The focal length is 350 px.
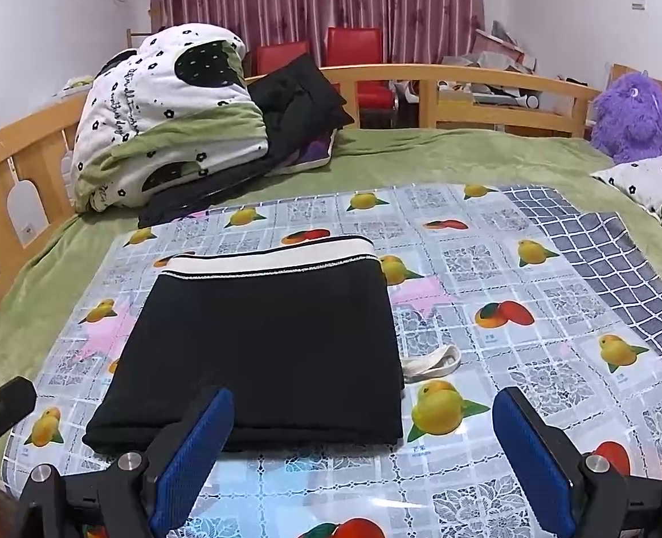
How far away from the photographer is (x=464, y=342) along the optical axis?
15.24 inches

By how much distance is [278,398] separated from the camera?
30.2cm

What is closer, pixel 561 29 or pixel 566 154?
pixel 566 154

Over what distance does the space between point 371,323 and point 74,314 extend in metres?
0.540

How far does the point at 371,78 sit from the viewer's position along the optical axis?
3.516ft

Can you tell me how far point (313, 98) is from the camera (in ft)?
2.910

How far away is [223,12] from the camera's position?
1924 millimetres

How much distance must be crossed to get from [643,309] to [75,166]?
132.5cm

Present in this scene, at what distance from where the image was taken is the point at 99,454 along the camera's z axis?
0.292 meters

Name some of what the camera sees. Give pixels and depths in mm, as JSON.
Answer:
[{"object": "small cream strip", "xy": [434, 361], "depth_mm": 356}]

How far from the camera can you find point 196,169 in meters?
0.788

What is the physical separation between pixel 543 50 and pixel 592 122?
0.937 metres

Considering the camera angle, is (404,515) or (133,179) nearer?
(404,515)

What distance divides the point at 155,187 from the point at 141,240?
182mm

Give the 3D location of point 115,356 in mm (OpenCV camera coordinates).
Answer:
(-308, 116, 422)

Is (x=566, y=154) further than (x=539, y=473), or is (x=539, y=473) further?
(x=566, y=154)

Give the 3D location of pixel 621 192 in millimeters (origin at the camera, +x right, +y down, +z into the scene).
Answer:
(829, -243, 749)

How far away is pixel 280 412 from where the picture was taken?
29.0 centimetres
